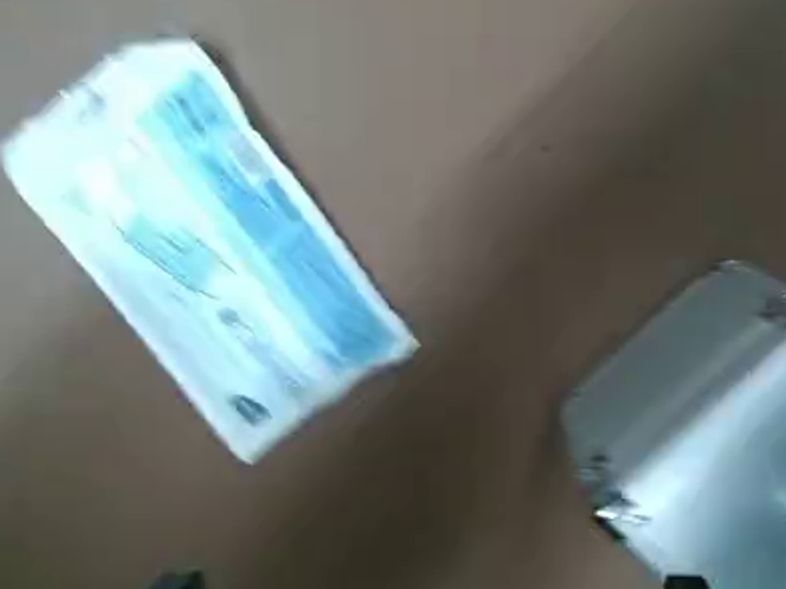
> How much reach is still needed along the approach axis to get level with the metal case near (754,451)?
approx. 22.8 centimetres
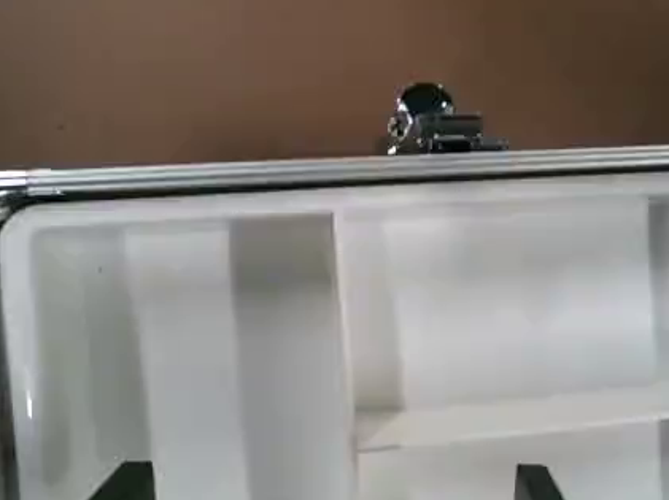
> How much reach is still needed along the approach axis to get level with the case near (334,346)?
approx. 4.7 centimetres
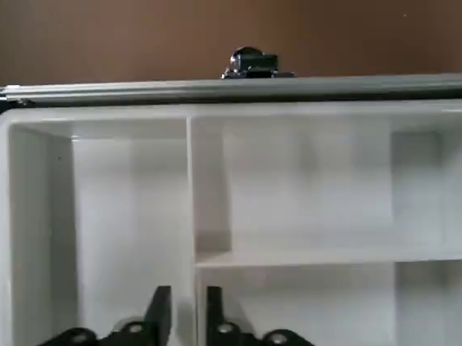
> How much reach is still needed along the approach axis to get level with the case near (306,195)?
approx. 2.9 centimetres
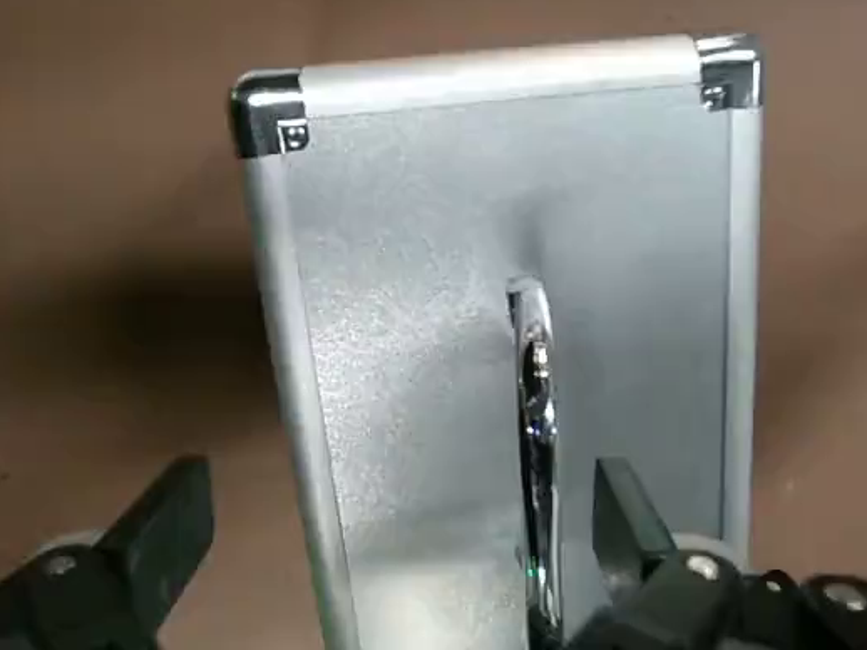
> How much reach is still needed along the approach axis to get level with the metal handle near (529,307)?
approx. 4.1 centimetres
